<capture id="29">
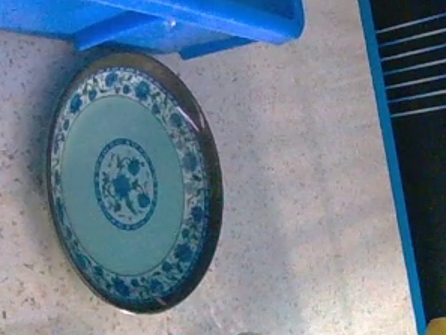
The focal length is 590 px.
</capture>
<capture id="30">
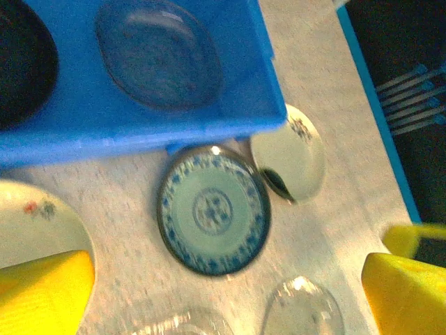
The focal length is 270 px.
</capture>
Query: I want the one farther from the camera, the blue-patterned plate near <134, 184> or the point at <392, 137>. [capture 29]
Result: point at <392, 137>
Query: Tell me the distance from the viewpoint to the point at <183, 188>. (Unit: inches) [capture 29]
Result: 15.2
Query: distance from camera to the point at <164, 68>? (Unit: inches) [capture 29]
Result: 14.3
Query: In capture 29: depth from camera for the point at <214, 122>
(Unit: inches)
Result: 17.2
